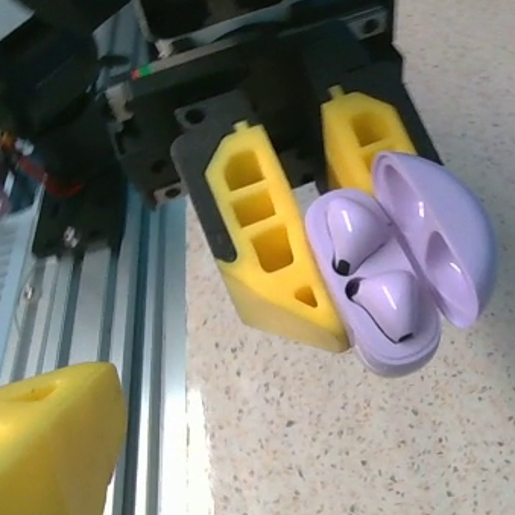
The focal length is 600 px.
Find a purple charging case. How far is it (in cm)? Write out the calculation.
Location: (442, 240)
Edge pixels: (336, 306), (480, 204)
Span in pixels = sqrt((480 - 336)**2 + (306 - 204)**2) = 176 px
Real span ~ 4.2 cm
Distance from the camera = focal length * real span / span in pixels = 600 * 4.2 / 176 = 14.3 cm
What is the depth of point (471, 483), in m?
0.308
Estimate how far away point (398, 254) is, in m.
0.147
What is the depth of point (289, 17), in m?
0.193
